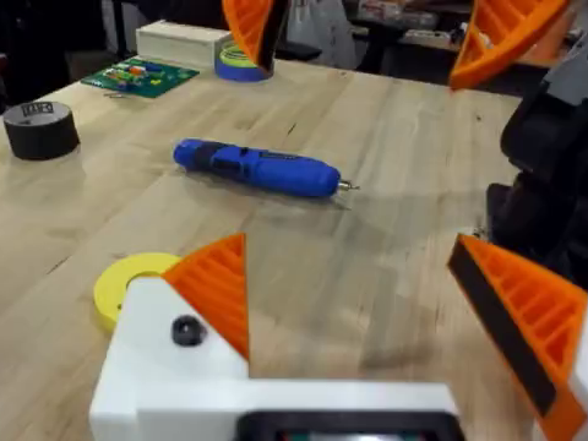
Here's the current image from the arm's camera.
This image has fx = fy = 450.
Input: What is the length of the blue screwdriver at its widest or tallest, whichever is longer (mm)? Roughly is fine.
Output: Probably 225 mm.
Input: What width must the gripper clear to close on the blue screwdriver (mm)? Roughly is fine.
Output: The blue screwdriver: about 45 mm.
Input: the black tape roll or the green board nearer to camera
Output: Pretty sure it's the black tape roll.
